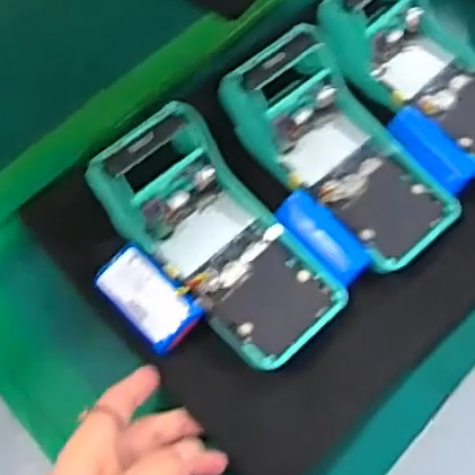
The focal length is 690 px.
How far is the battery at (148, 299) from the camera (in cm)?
43.2
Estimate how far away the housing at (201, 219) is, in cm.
45.0
